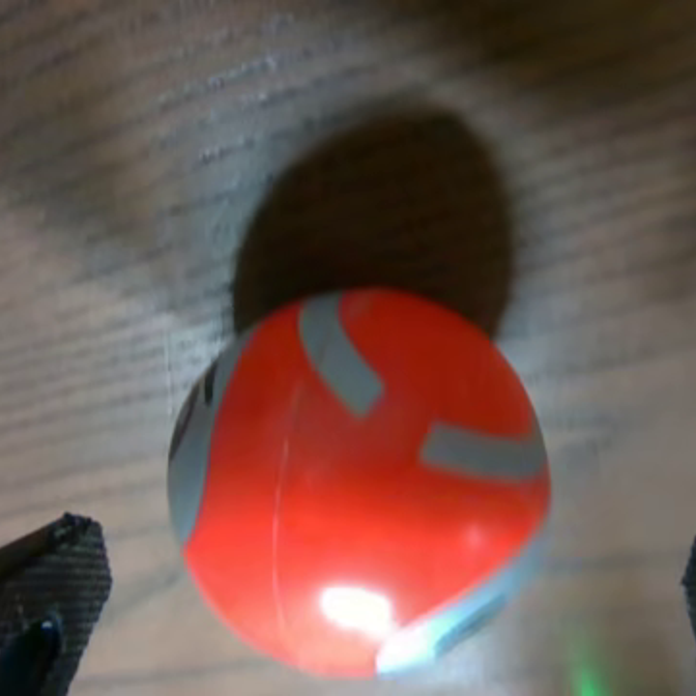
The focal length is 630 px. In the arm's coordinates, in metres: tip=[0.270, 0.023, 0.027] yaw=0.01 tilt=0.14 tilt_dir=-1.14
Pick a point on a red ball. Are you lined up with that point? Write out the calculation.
Red ball: pixel (360, 484)
Where the gripper would land: (389, 575)
Offset right in the picture ≈ -0.004 m
Offset up in the picture ≈ 0.022 m
Picture right, in the arm's axes = (cos(yaw), sin(yaw)) = (cos(0.01), sin(0.01)) = (1.000, 0.010)
Picture up, in the arm's axes = (-sin(yaw), cos(yaw)) = (-0.010, 1.000)
Move = offset right * picture right + offset up * picture up = -0.004 * (1.000, 0.010) + 0.022 * (-0.010, 1.000) = (-0.004, 0.022) m
Target = tip + move = (0.270, 0.023) + (-0.004, 0.022) = (0.266, 0.045) m
Length of the move = sqrt((-0.004)^2 + 0.022^2) = 0.022 m
Lined up (within 0.02 m)? 0.022 >= 0.02, so no
